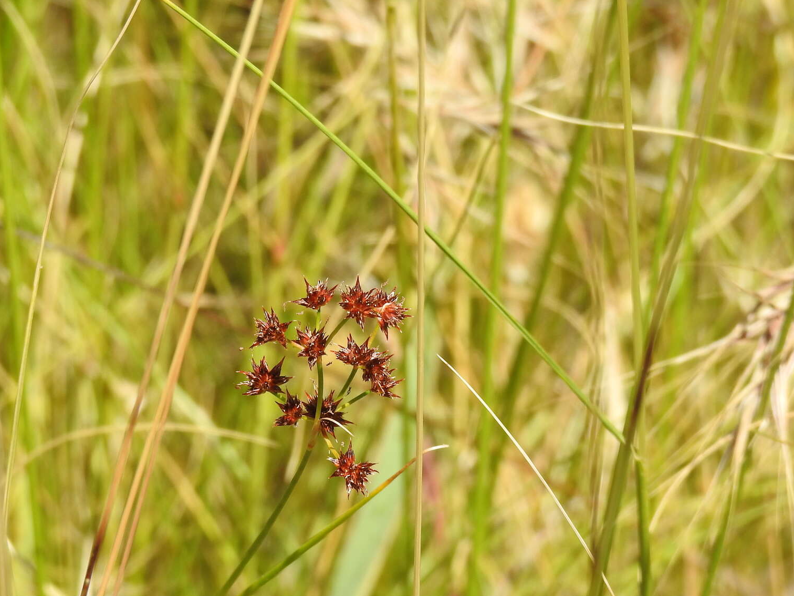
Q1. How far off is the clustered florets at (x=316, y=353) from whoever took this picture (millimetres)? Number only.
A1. 236

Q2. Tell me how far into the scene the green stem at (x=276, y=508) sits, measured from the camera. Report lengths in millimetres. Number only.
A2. 214

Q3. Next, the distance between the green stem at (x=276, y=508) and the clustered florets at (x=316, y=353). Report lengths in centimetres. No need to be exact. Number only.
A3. 4

